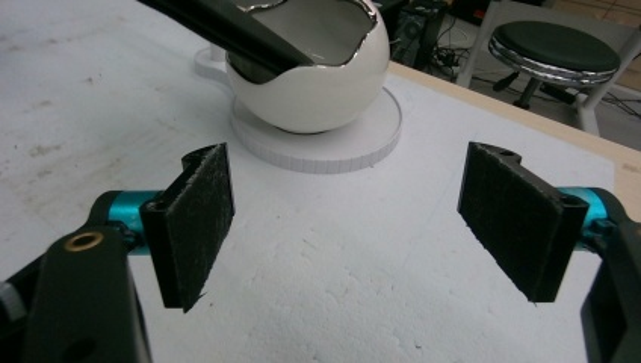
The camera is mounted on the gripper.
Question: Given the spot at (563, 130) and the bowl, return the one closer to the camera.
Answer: The bowl

